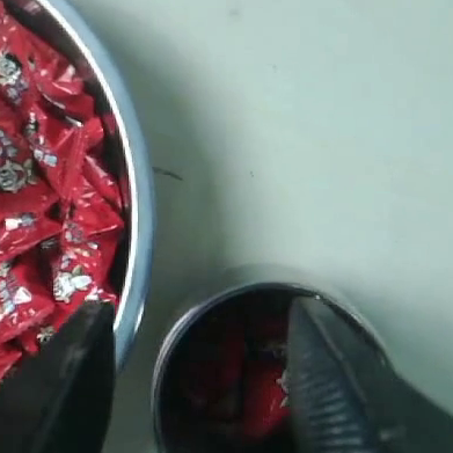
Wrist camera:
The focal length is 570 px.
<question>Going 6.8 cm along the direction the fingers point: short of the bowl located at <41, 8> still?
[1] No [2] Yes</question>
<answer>2</answer>
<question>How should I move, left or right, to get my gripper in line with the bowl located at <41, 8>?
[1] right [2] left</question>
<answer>2</answer>
